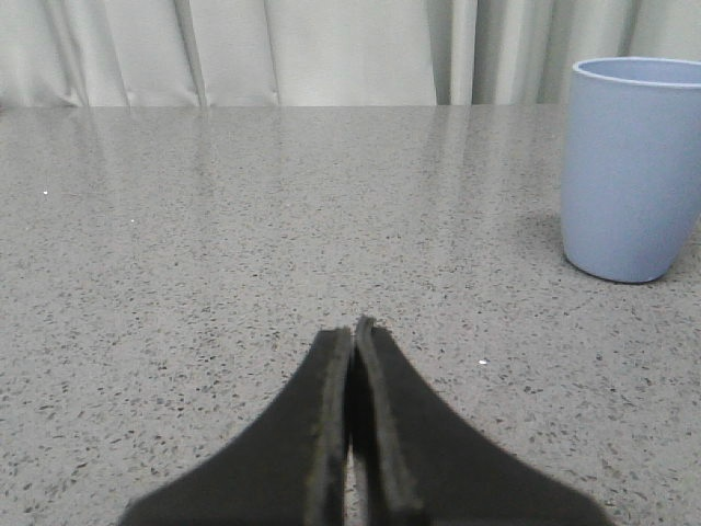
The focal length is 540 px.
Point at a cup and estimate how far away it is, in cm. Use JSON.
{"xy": [631, 174], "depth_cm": 25.4}
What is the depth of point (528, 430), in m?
0.196
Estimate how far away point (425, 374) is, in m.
0.223
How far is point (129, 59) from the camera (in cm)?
62.7
